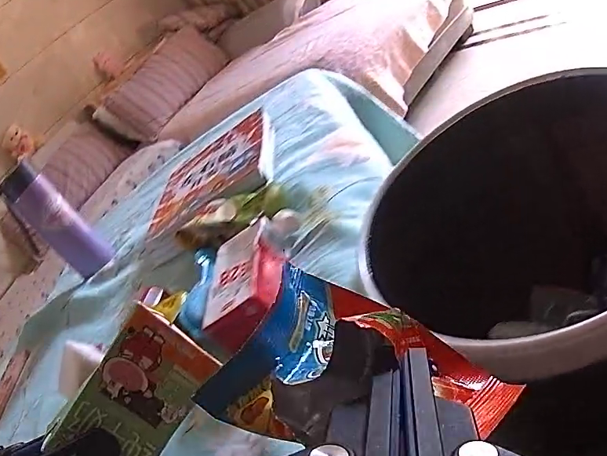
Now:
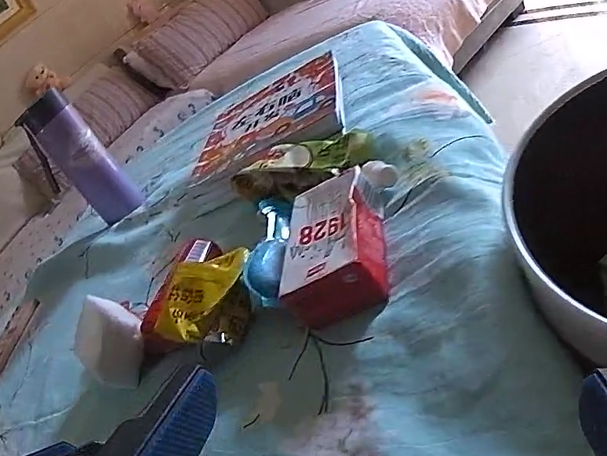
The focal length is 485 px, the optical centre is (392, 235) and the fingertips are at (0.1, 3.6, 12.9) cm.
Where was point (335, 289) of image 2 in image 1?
[241, 320]
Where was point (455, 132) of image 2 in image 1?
[351, 177]
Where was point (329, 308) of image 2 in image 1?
[239, 335]
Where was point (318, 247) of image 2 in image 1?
[232, 287]
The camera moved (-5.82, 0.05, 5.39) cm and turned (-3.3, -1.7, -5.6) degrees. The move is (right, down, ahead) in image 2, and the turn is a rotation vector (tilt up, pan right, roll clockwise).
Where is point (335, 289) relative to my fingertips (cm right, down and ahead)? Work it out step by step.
Match in image 1: (241, 320)
Lens distortion: too large to triangulate
Depth ≈ 23.2 cm
Right of the camera = (x - centre x) × depth / focal length = (335 - 392) × 23.2 / 485 = -2.7 cm
Down from the camera = (y - centre y) × depth / focal length = (289 - 235) × 23.2 / 485 = 2.6 cm
From the fingertips = (right, down, depth) - fingertips = (-2.7, 2.6, 23.2) - (0.1, 3.6, 12.9) = (-2.8, -1.0, 10.3) cm
Would the fingertips close on that exact spot? no
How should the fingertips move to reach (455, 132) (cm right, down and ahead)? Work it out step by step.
Match in image 1: (351, 177)
Lens distortion: small
Without the rotation = (351, 177) rotated by (3.3, 1.7, 5.6) degrees = (372, 146)
Parallax in x = 372 - 455 = -83 px
Pixels from centre = 372 - 392 = -20 px
Depth = (focal length × move right - pixels from centre × move ahead) / parallax = (485 × (-5.82) - (-20) × 5.39) / (-83) = (-2822.7 - (-107.8)) / (-83) = -2714.9 / (-83) = 32.7 cm
Right of the camera ≈ 4.3 cm
Down from the camera ≈ -7.1 cm
From the fingertips = (right, down, depth) - fingertips = (4.3, -7.1, 32.7) - (0.1, 3.6, 12.9) = (4.2, -10.7, 19.8) cm
Would the fingertips close on that exact spot? no
